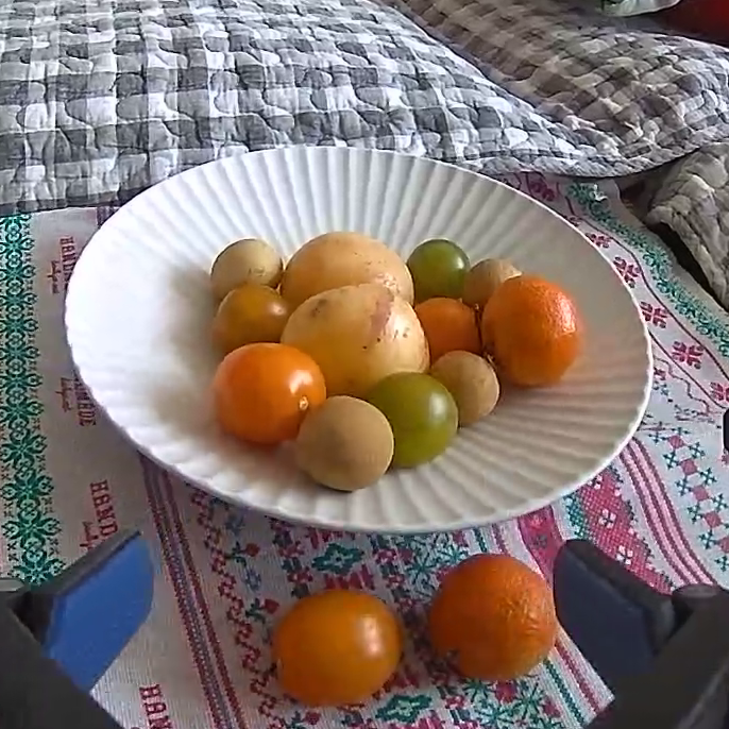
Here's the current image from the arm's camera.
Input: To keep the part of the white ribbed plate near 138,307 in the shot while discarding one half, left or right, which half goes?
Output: right
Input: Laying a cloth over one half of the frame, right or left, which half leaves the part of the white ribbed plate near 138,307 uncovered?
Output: right
